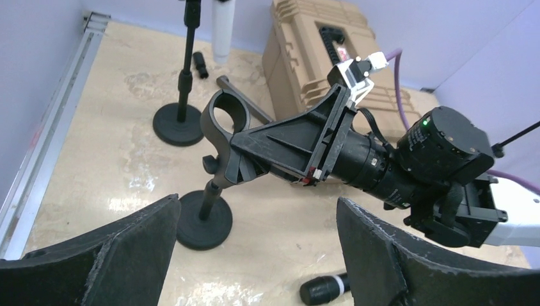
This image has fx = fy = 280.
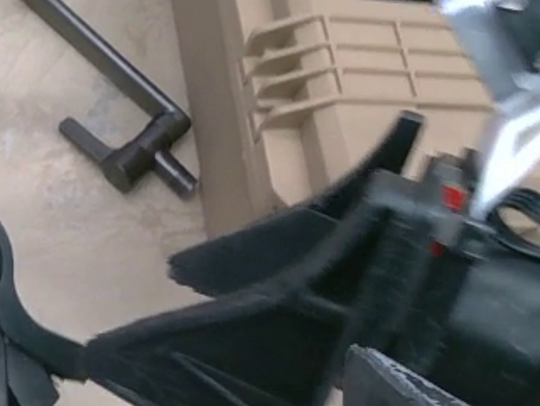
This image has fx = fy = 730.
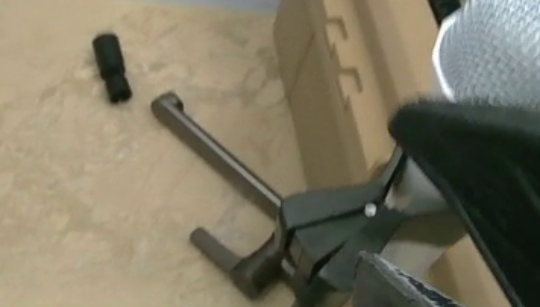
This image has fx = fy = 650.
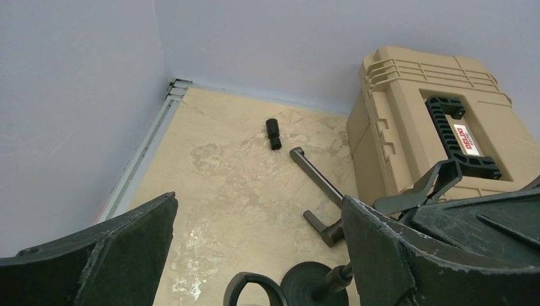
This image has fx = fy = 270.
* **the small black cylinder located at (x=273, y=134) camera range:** 59.7 cm
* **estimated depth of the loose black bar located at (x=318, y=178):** 54.7 cm
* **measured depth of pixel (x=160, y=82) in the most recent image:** 66.5 cm
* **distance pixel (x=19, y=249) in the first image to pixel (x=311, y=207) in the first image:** 49.2 cm
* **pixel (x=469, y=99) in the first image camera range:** 93.2 cm
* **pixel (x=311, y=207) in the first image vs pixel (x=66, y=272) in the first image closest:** pixel (x=66, y=272) in the first image
